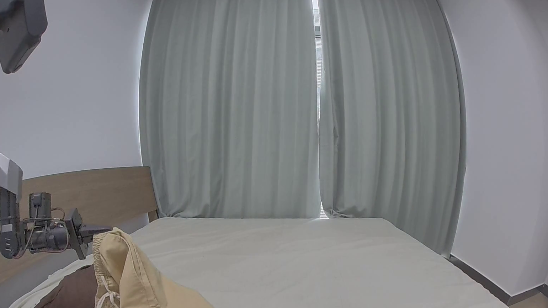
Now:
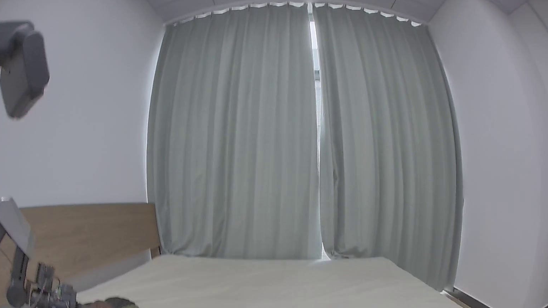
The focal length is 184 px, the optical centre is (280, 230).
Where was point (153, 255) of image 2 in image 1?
[150, 218]
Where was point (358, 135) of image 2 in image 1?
[360, 93]
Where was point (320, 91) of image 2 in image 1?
[321, 49]
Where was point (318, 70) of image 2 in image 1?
[319, 28]
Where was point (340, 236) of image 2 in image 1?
[339, 195]
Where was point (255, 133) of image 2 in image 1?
[252, 89]
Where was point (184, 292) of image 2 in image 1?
[182, 250]
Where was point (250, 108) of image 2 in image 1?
[246, 64]
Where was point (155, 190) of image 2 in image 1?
[149, 153]
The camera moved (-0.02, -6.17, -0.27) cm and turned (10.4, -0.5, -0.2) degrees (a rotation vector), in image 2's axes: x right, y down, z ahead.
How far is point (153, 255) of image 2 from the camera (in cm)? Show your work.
In image 1: (150, 218)
Lens distortion: too large to triangulate
Depth by eye ~ 145.7 cm
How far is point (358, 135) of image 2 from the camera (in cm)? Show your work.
In image 1: (360, 93)
Lens distortion: too large to triangulate
Depth by eye ~ 125.6 cm
